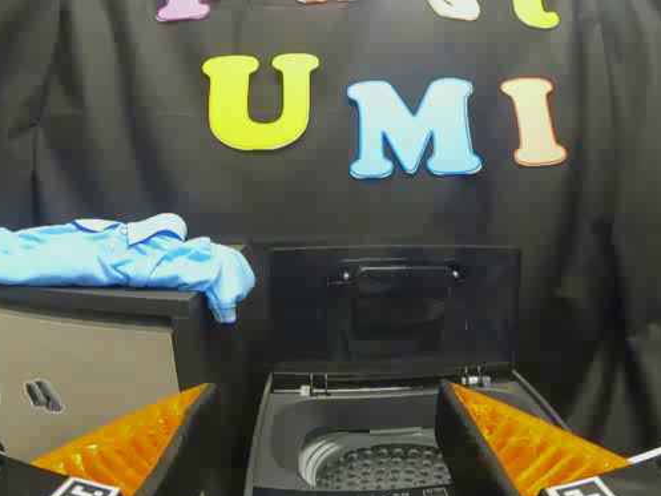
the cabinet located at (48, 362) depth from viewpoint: 32.3 cm
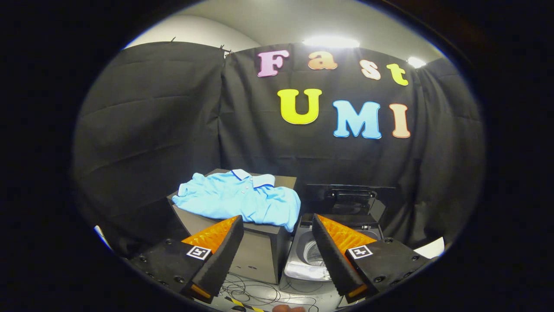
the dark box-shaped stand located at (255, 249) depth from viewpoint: 31.2 cm
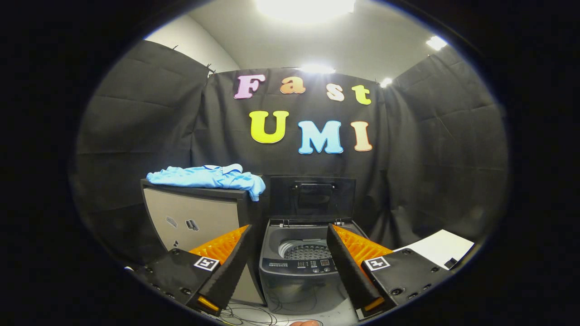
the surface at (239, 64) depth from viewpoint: 169.8 cm
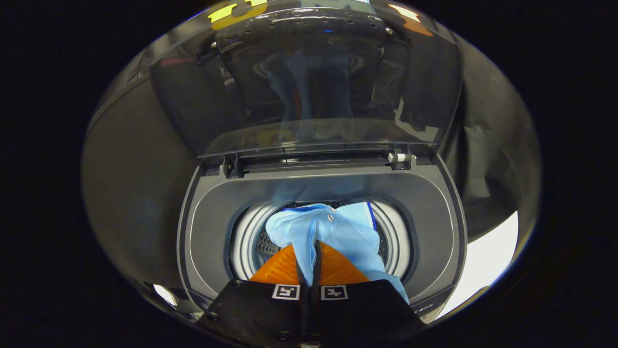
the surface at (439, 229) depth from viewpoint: 14.4 cm
